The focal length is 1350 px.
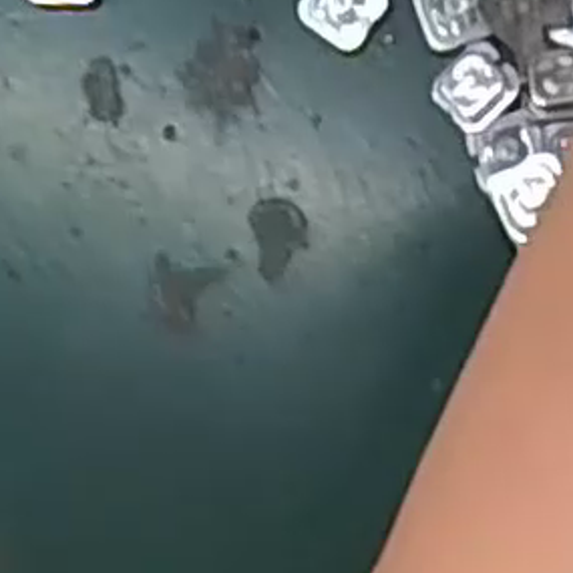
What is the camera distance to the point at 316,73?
187mm

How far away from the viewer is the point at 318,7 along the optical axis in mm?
186

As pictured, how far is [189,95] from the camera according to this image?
18.9cm

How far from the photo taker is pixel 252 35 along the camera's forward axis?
0.618ft

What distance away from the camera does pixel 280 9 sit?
7.40 inches

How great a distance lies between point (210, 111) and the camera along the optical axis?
0.188 metres
